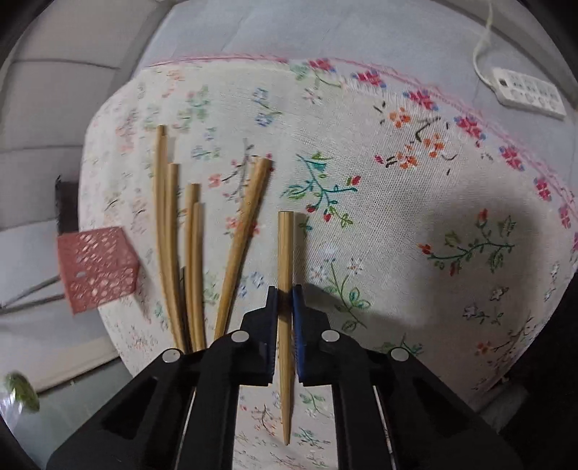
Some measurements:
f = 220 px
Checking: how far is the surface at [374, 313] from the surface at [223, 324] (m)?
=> 0.110
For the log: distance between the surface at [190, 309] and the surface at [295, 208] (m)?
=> 0.128
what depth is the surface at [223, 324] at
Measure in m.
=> 0.158
